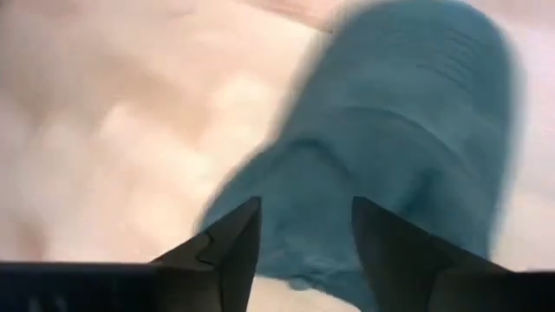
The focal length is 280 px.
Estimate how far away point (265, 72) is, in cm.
25.4
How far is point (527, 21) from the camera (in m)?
0.19
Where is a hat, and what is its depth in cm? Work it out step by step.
Pixel: (390, 165)
Endpoints: (301, 94), (491, 231)
Apparent span = sqrt((491 - 301)**2 + (231 - 94)**2) = 234 px
Real span ~ 15.9 cm
Distance = focal length * real span / apparent span = 280 * 15.9 / 234 = 19.0 cm
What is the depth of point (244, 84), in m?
0.26
